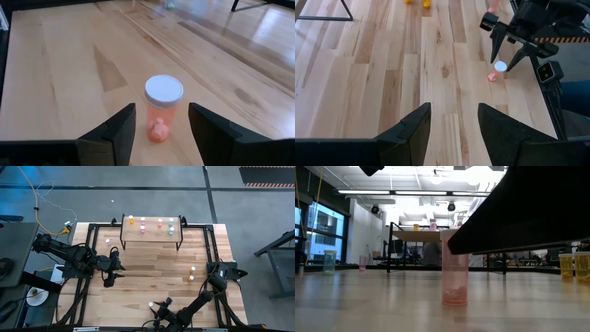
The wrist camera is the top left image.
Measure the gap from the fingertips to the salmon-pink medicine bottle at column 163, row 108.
1.1 cm

